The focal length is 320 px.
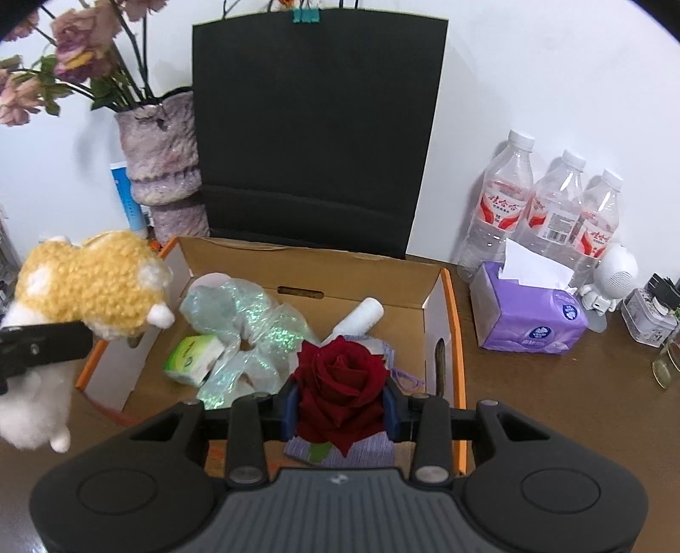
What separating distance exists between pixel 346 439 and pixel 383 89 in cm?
26.7

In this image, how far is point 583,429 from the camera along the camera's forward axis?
0.904 feet

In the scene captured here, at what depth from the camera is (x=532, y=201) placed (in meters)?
0.334

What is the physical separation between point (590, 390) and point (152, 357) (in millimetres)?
553

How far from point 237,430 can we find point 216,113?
326mm

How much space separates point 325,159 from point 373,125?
6.0 cm

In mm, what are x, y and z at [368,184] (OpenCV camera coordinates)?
(28, -122, 298)

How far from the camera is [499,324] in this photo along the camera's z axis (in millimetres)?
319

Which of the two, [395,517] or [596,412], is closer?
[395,517]

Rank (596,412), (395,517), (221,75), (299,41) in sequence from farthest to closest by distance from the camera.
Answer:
(596,412) > (221,75) > (299,41) > (395,517)

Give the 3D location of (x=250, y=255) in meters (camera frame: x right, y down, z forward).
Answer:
(-0.107, -0.061, 0.365)

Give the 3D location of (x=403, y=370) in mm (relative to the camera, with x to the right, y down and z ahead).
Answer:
(67, 68, 329)

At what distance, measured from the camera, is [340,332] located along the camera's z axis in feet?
1.078

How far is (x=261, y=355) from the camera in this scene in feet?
0.903

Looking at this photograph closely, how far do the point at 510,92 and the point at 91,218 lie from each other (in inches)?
36.60

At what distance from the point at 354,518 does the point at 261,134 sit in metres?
0.330

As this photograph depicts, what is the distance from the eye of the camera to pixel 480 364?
33.9cm

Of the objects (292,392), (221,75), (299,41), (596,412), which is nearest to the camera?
(292,392)

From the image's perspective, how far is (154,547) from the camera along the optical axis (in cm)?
3.2

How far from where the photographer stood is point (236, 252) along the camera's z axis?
364mm

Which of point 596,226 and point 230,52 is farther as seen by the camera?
point 596,226

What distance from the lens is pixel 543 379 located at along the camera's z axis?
0.325m

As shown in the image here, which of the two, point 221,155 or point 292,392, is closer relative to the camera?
point 292,392
